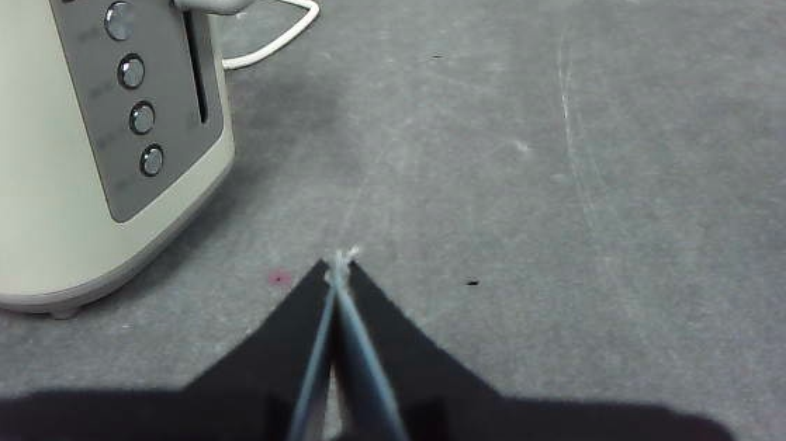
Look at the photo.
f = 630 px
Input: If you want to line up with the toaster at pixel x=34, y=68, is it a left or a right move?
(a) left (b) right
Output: a
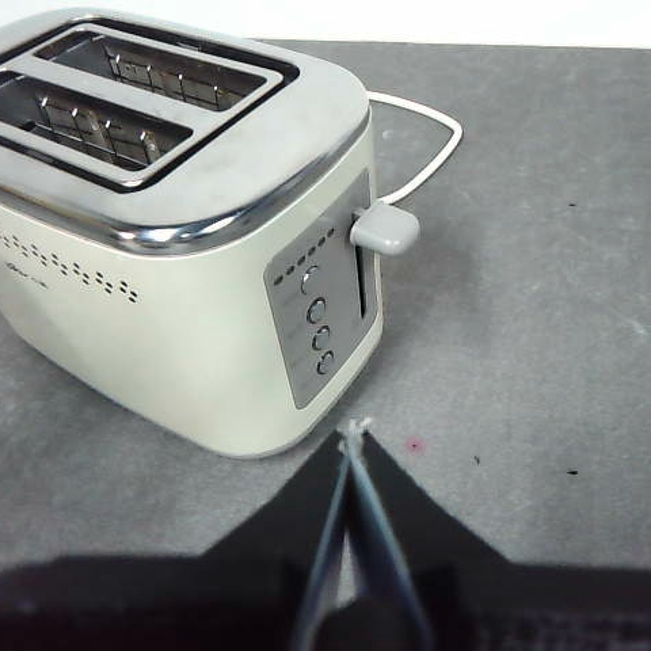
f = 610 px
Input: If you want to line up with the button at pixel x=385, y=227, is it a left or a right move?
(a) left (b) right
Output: b
